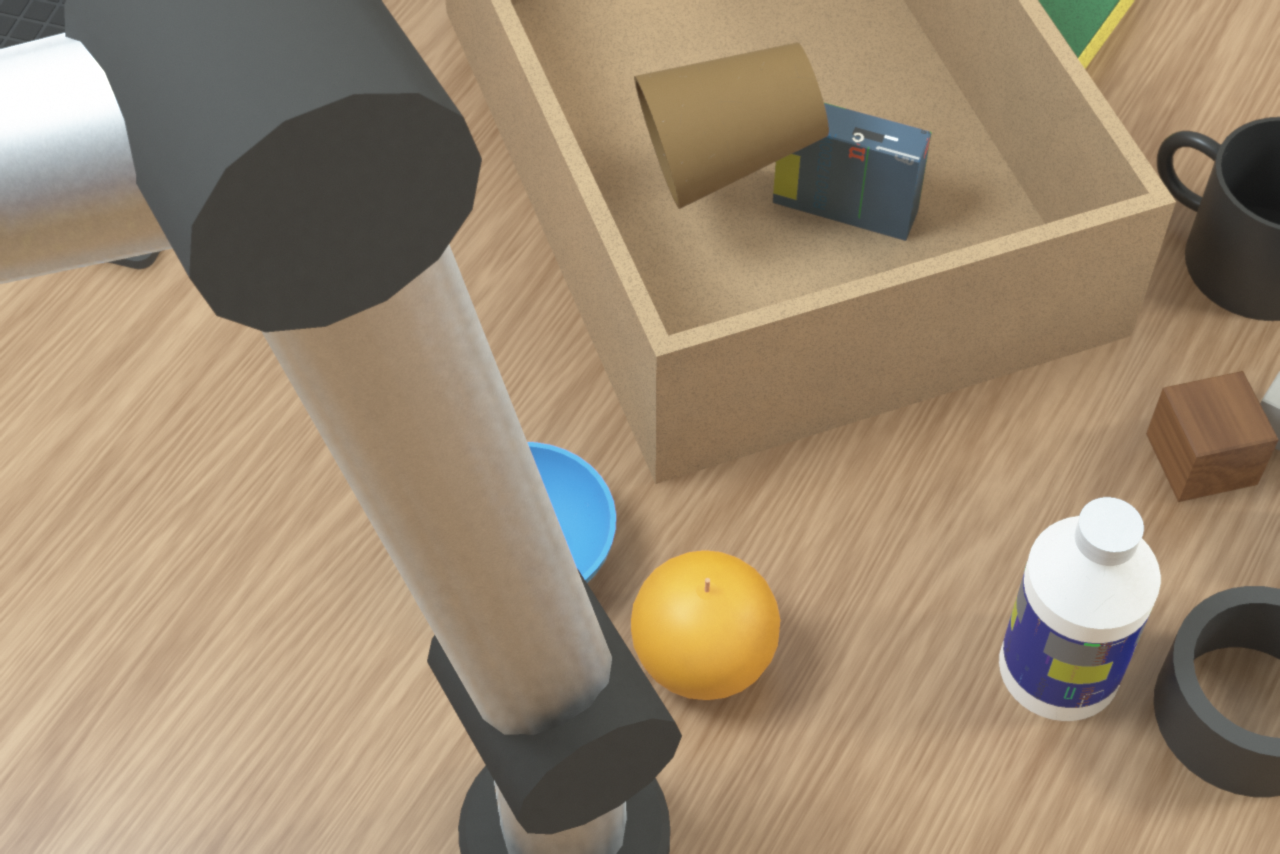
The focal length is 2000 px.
**Question:** Can you measure the block at x=1211, y=436 to the spot at pixel x=440, y=346?
Options: 21.6 cm | 36.6 cm | 62.1 cm
**Answer:** 62.1 cm

**Question:** Say which is nearer to the lens: the cup at x=730, y=117 or the bottle at x=1080, y=612.
Options: the bottle | the cup
**Answer:** the bottle

**Question:** Could you estimate how far the block at x=1211, y=436 is from the camera?
Options: 108.0 cm | 492.5 cm | 230.6 cm
**Answer:** 108.0 cm

**Question:** Which lies at a shorter distance from the camera: the spot at pixel x=486, y=67 or the spot at pixel x=440, y=346?
Options: the spot at pixel x=440, y=346 | the spot at pixel x=486, y=67
**Answer:** the spot at pixel x=440, y=346

